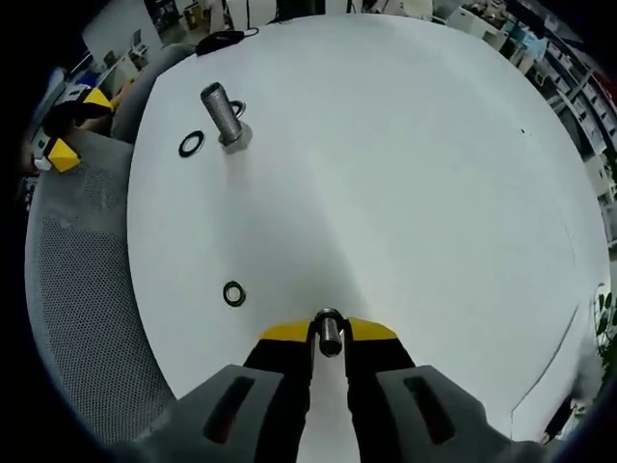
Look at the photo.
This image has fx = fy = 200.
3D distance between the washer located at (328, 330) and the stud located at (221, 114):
6.8 inches
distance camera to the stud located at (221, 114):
5.1 inches
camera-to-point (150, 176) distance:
6.6 inches
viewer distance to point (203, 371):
4.6 inches
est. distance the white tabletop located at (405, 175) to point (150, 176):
10.6 inches
